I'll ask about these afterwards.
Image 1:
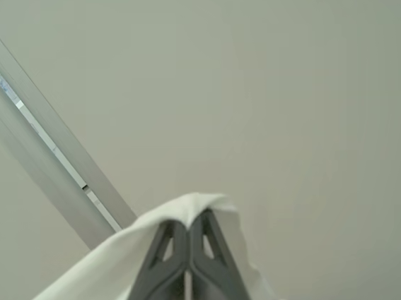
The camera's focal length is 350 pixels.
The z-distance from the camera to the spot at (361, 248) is 39.5 cm.
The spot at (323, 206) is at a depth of 39.6 cm.
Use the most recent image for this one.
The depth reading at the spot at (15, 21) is 42.6 cm.
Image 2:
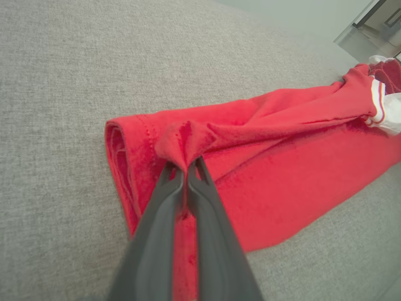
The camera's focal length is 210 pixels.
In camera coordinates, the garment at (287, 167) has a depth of 18.4 cm.
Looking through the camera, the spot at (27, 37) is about 13.0 cm away.
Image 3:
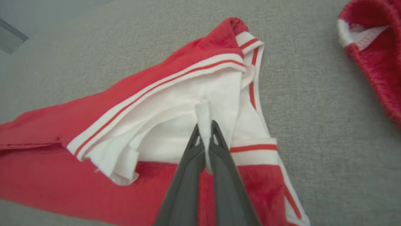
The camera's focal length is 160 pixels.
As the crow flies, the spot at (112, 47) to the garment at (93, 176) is 17.1 cm.
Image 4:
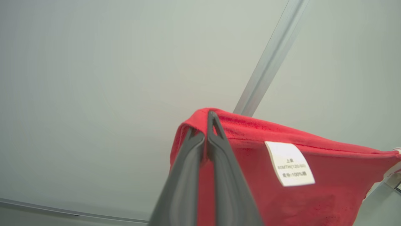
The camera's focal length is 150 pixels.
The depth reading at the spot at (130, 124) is 42.9 cm.
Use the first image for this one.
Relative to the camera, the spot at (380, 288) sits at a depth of 39.7 cm.
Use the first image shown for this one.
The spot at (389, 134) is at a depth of 37.4 cm.
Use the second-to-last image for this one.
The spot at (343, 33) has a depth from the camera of 11.0 cm.
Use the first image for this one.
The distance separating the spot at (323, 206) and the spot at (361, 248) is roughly 6.5 cm.
